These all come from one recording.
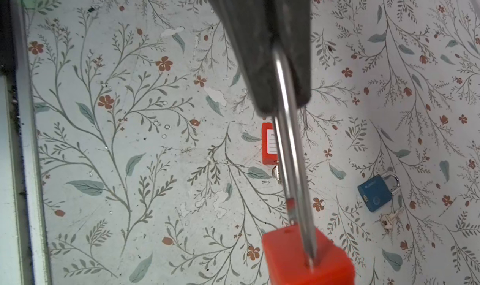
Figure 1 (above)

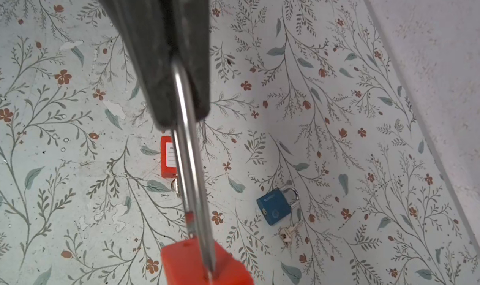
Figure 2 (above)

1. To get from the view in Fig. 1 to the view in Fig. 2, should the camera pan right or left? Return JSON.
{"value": "right"}
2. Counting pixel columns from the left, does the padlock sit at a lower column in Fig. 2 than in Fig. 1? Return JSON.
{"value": "yes"}
